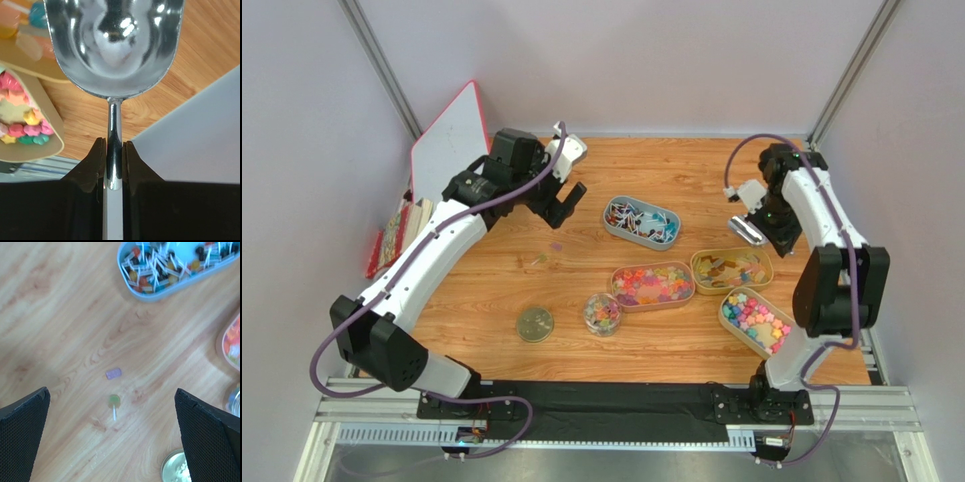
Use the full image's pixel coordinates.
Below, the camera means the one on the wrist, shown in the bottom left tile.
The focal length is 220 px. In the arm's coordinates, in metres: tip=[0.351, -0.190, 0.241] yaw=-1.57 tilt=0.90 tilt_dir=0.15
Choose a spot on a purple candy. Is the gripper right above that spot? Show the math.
Purple candy: at (113, 373)
Where the gripper would land: (137, 376)
Gap right in the image ≈ -0.041 m
Gap up in the image ≈ 0.004 m
Image right, in the arm's axes = (cos(yaw), sin(yaw)) = (cos(-1.57), sin(-1.57)) = (0.001, -1.000)
Image up, in the arm's axes = (-sin(yaw), cos(yaw)) = (1.000, 0.001)
Move = gap right × image right + gap up × image up = -0.041 × (0.001, -1.000) + 0.004 × (1.000, 0.001) = (0.004, 0.041) m
New position = tip + move = (0.351, -0.190) + (0.004, 0.041) = (0.355, -0.149) m
Length of the move = √(0.004² + 0.041²) = 0.041 m
Lined up (within 0.02 m)? 0.041 ≥ 0.02, so no
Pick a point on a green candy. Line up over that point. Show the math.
Green candy: at (114, 400)
Where the gripper would land: (137, 376)
Gap right in the image ≈ -0.040 m
Gap up in the image ≈ -0.044 m
Image right, in the arm's axes = (cos(yaw), sin(yaw)) = (cos(-1.57), sin(-1.57)) = (0.001, -1.000)
Image up, in the arm's axes = (-sin(yaw), cos(yaw)) = (1.000, 0.001)
Move = gap right × image right + gap up × image up = -0.040 × (0.001, -1.000) + (-0.044) × (1.000, 0.001) = (-0.044, 0.040) m
New position = tip + move = (0.351, -0.190) + (-0.044, 0.040) = (0.307, -0.150) m
Length of the move = √((-0.044)² + 0.040²) = 0.059 m
Lined up already (within 0.02 m)? 0.059 ≥ 0.02, so no
